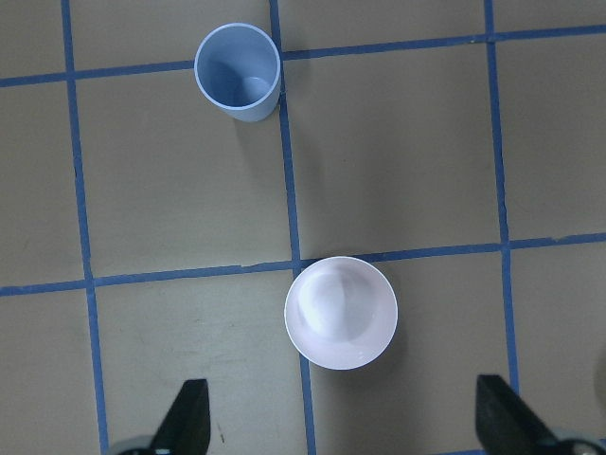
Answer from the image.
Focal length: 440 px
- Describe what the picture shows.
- A blue cup and a pale pinkish-white round dish sit on a grey-brown surface marked with a grid of dark blue lines, with dark gripper fingers at the bottom edge.
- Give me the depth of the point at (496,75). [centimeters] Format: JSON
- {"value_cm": 50.1}
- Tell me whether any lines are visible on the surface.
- Yes, dark blue lines.
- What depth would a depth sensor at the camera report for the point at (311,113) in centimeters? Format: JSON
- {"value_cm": 50.3}
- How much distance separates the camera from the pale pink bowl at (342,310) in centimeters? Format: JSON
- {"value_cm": 50.3}
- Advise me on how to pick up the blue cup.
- Grip it gently by its rim or across its sides, keeping it steady as you lift.
